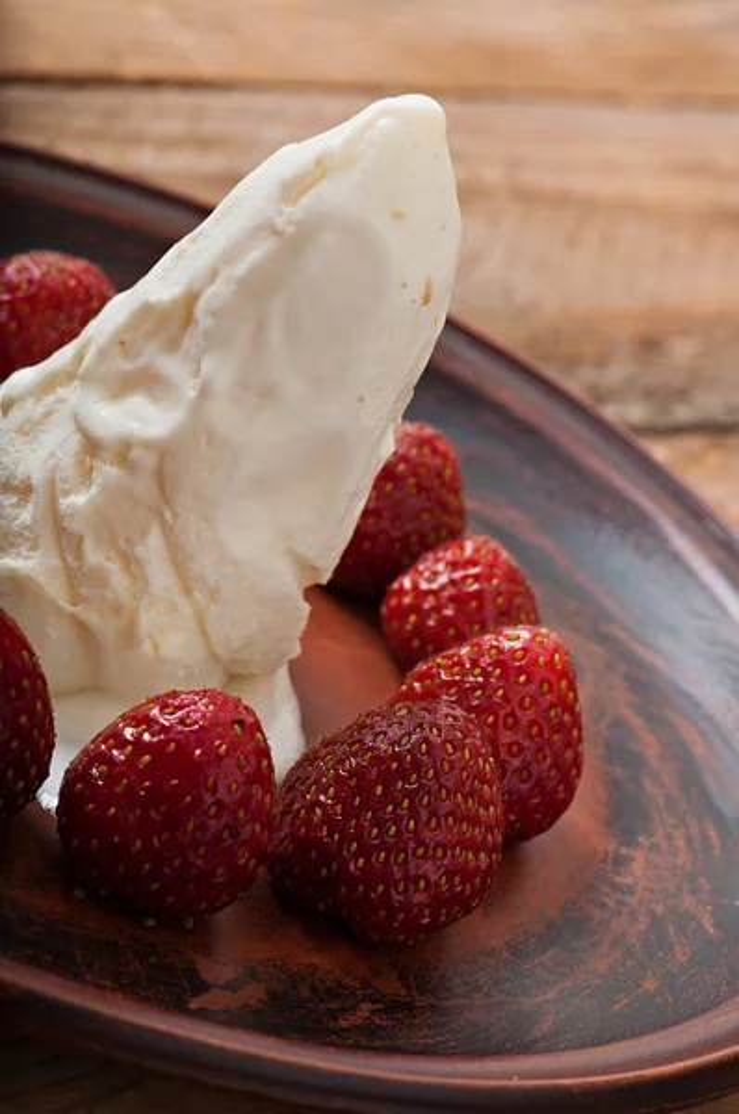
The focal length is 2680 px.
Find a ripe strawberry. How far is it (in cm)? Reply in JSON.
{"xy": [390, 823], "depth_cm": 30.3}
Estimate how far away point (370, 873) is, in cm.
30.3
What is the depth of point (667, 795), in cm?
35.8
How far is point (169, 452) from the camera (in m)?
0.311
